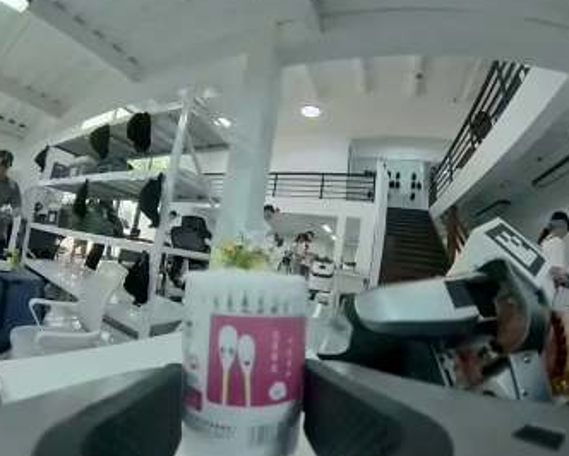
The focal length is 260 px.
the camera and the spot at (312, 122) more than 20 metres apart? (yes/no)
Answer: no
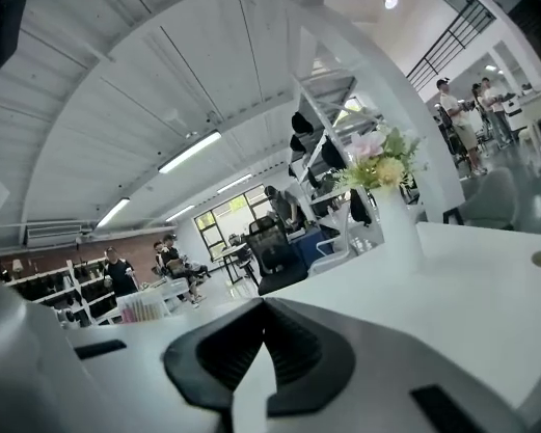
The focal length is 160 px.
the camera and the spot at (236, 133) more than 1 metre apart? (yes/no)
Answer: yes
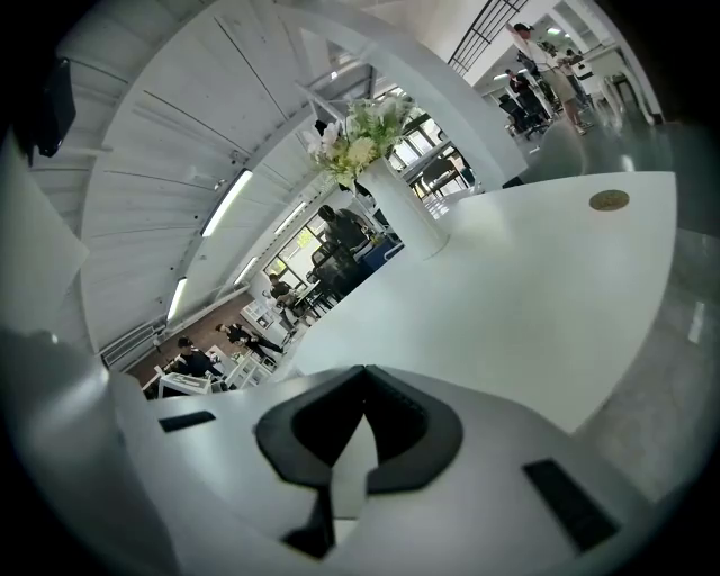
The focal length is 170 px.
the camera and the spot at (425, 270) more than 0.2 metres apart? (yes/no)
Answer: yes
